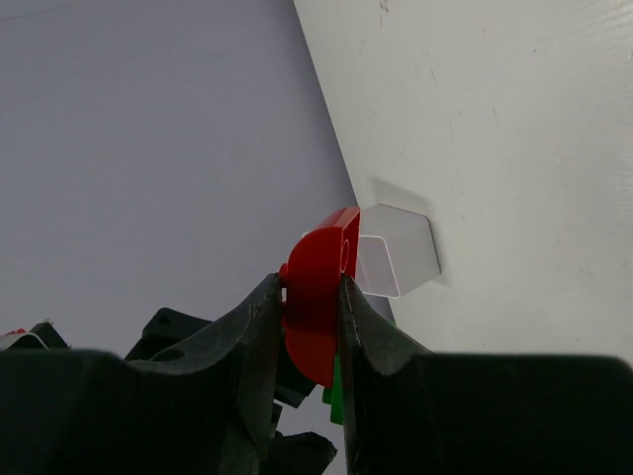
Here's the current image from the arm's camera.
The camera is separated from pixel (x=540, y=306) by 0.384m.
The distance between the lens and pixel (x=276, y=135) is 0.693m.
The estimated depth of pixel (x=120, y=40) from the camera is 0.596m.
